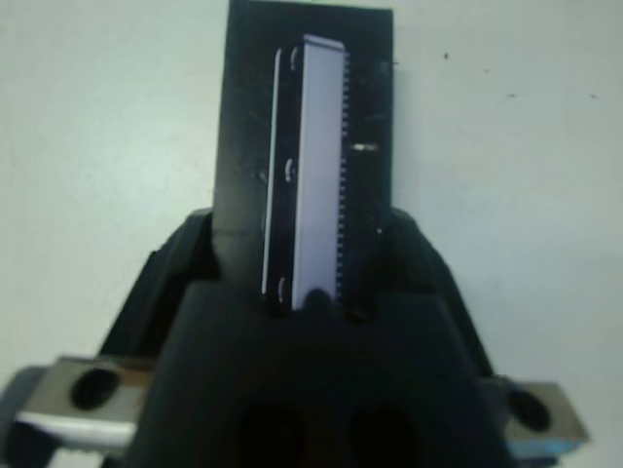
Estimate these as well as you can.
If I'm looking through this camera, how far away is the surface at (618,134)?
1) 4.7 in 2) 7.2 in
1
